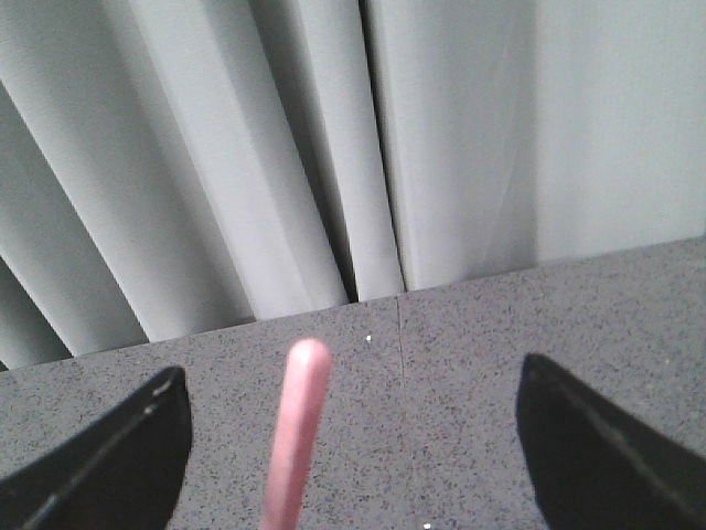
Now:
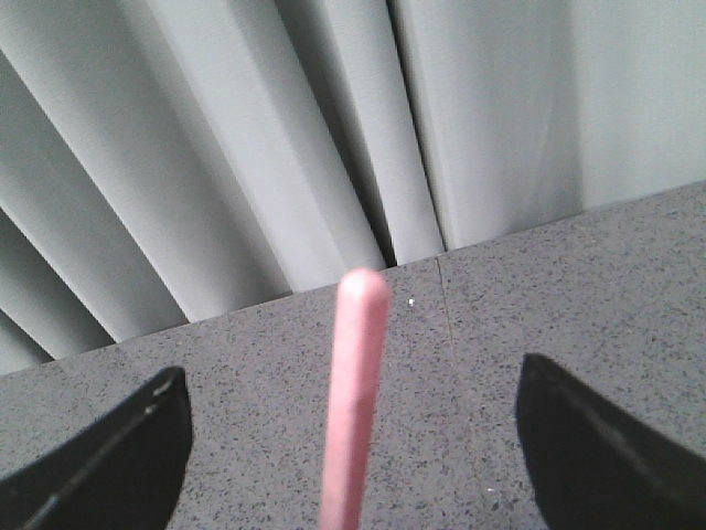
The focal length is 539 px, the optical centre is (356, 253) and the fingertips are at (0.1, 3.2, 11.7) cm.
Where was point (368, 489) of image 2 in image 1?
[311, 520]
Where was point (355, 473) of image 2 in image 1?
[293, 503]
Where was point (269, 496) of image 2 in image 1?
[214, 522]
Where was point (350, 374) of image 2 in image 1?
[292, 425]
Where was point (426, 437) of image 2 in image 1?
[370, 472]
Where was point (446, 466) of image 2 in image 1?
[386, 501]
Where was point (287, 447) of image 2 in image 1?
[235, 474]
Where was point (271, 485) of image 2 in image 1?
[217, 511]
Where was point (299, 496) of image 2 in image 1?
[243, 523]
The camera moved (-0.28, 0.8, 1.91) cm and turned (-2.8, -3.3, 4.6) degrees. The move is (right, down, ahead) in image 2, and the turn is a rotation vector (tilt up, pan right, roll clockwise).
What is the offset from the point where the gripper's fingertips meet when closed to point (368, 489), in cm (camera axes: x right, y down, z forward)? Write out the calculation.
Same point in image 1: (311, 520)
Lens distortion: small
Corrected for the turn = (311, 520) rotated by (2.8, 3.3, -4.6) degrees = (363, 489)
Shift in x = 363 − 368 = -5 px, too small to triangulate
Depth ≈ 29.5 cm
Right of the camera = (x − centre x) × depth / focal length = (368 − 356) × 29.5 / 539 = 0.7 cm
Down from the camera = (y − centre y) × depth / focal length = (489 − 253) × 29.5 / 539 = 12.9 cm
Offset = (right, down, depth) − fingertips = (0.7, 12.9, 29.5) − (0.1, 3.2, 11.7) = (0.6, 9.7, 17.8) cm
Between the fingers? no
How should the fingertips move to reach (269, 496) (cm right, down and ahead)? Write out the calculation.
Same point in image 1: (214, 522)
Lens distortion: small
Corrected for the turn = (214, 522) rotated by (2.8, 3.3, -4.6) degrees = (270, 496)
Shift in x = 270 − 269 = 1 px, too small to triangulate
Depth ≈ 31.4 cm
Right of the camera ≈ -5.0 cm
Down from the camera ≈ 14.0 cm
Offset = (right, down, depth) − fingertips = (-5.0, 14.0, 31.4) − (0.1, 3.2, 11.7) = (-5.1, 10.8, 19.7) cm
Between the fingers? no
